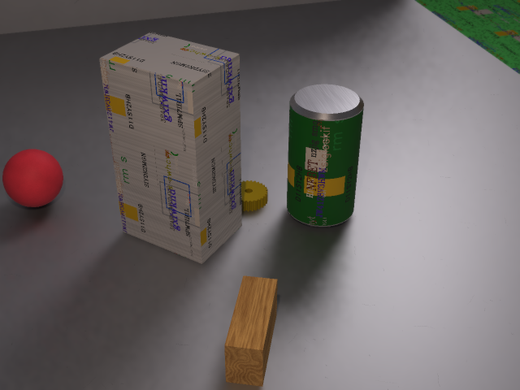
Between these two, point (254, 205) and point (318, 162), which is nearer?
point (318, 162)

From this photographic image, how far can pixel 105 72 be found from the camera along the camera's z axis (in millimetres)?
568

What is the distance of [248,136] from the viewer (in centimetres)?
81.3

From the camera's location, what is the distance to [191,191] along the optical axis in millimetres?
583

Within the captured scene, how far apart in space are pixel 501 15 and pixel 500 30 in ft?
0.614

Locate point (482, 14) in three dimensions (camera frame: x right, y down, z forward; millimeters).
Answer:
(958, -779, 3024)

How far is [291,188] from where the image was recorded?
662 mm

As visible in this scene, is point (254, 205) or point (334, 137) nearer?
point (334, 137)

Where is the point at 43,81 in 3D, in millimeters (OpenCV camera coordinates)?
(-288, -151, 933)

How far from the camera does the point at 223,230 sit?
2.095 feet

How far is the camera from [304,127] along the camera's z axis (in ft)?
2.008

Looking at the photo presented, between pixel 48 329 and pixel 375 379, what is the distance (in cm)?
25.8

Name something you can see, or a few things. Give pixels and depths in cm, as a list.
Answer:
- gear (253, 195): 69.3 cm
- block (251, 331): 50.4 cm

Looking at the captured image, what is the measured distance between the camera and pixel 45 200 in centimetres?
67.8

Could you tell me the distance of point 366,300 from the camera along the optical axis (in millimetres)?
587

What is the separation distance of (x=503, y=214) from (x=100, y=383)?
1.354 ft

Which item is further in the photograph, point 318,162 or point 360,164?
point 360,164

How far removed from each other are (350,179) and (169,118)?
0.186m
